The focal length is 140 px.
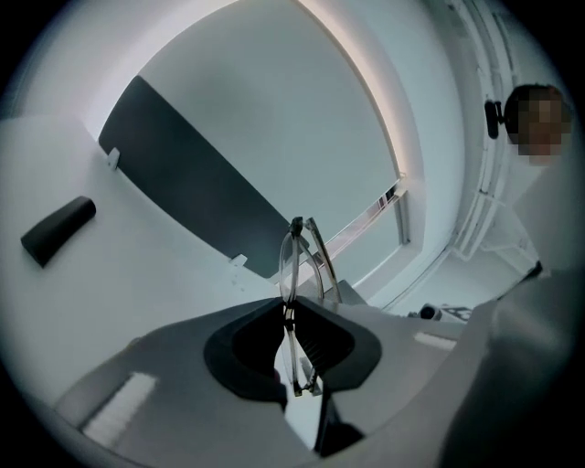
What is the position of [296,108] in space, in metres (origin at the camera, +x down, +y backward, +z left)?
(-0.467, -0.416, -0.026)

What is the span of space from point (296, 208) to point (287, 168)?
0.600 feet

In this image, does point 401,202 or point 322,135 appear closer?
point 322,135

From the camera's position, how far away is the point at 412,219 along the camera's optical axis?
94.0cm

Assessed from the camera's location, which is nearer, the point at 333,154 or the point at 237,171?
the point at 237,171

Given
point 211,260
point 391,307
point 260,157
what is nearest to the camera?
point 211,260

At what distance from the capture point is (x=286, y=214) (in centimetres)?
62.3

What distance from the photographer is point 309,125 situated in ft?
1.511

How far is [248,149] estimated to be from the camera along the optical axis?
1.479 ft

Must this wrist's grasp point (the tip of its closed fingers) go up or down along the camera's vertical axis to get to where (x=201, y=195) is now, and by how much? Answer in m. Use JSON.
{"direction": "up", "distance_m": 0.156}

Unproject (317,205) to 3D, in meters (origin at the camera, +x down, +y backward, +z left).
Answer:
(-0.129, -0.644, -0.133)

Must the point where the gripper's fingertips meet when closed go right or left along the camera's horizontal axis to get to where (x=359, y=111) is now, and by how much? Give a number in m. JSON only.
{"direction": "right", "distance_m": 0.309}

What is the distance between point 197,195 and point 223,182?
8.3cm

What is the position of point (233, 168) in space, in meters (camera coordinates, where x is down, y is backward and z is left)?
(-0.166, -0.327, 0.146)

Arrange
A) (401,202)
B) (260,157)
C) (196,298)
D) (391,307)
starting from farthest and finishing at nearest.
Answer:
(391,307), (401,202), (260,157), (196,298)

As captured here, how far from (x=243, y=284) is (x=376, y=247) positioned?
1.077 meters

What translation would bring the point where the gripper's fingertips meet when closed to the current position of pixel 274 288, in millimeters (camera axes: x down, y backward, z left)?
(196, -474, 75)

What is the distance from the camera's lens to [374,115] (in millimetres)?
487

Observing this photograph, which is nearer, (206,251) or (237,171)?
(237,171)

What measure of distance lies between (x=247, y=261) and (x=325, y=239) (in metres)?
0.458

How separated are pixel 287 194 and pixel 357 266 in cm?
92.9

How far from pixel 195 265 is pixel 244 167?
37.7 centimetres

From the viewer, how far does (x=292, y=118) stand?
43.3 cm

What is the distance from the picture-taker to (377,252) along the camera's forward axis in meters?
1.109

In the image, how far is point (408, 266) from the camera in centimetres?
112.4

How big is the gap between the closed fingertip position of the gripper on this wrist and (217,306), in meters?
0.304

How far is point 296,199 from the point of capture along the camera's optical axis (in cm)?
60.1
